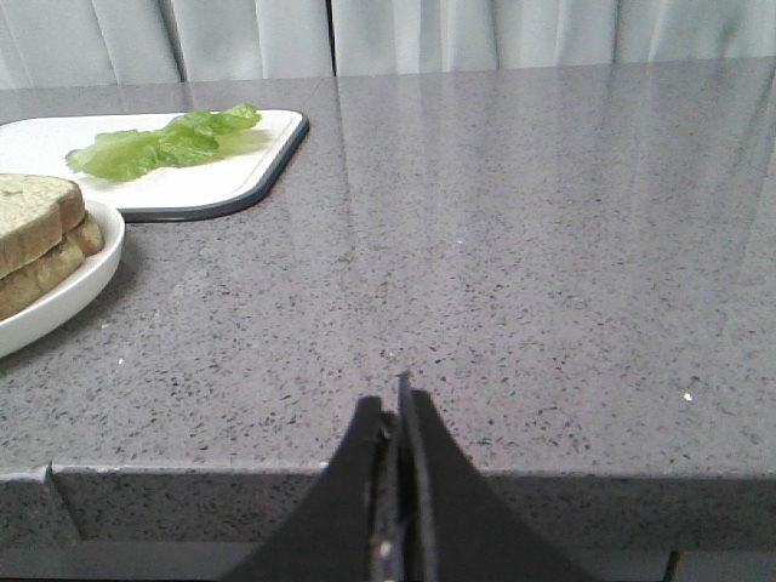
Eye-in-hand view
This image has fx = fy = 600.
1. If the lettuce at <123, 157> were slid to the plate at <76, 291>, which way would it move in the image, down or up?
Down.
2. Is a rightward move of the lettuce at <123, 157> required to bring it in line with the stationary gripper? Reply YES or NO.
YES.
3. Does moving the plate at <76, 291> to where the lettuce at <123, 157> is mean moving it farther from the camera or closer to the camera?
Farther.
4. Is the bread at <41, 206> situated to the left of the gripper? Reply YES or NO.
YES.
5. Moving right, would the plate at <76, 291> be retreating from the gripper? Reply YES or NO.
NO.
